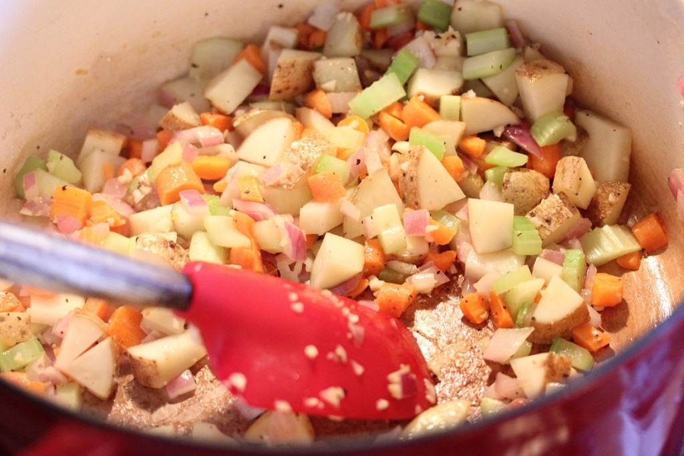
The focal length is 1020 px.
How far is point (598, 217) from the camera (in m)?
0.408
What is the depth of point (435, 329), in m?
0.392
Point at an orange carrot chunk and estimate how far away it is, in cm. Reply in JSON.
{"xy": [177, 181], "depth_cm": 41.3}
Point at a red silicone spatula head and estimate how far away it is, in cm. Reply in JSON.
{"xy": [306, 346], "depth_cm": 34.3}
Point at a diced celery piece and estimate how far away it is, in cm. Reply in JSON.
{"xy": [608, 244], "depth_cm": 40.0}
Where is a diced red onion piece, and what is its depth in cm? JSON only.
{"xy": [200, 136], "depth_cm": 42.9}
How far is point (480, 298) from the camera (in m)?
0.389
